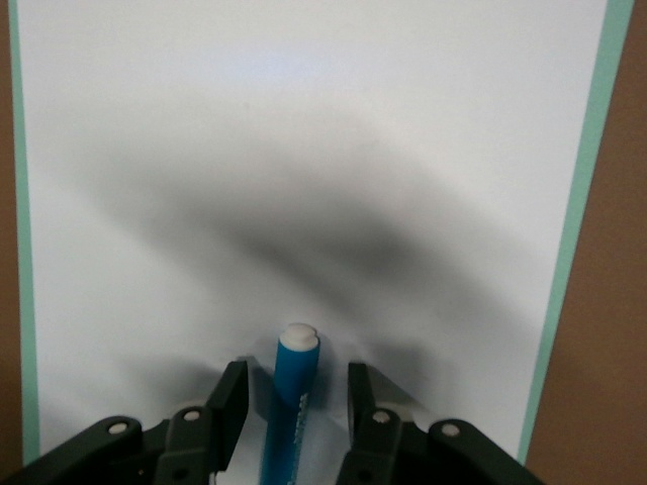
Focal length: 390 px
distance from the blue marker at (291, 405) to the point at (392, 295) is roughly 58 millimeters
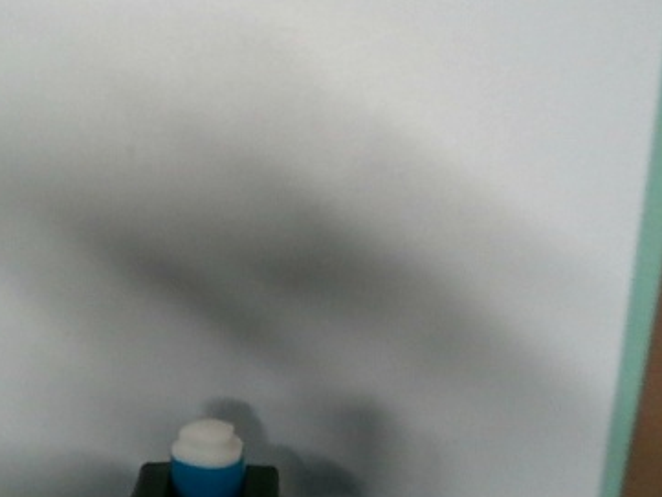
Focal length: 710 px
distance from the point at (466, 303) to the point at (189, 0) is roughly 99 millimeters
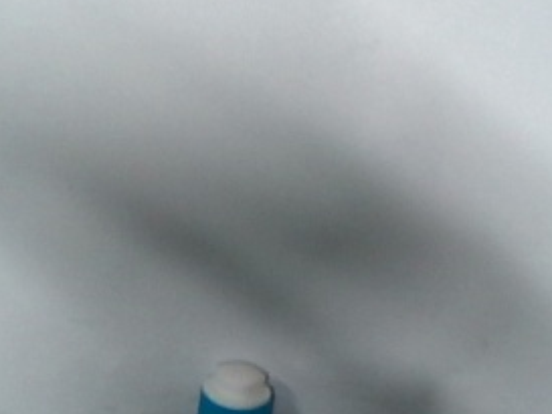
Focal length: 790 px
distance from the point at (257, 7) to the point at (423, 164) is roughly 49 millimeters
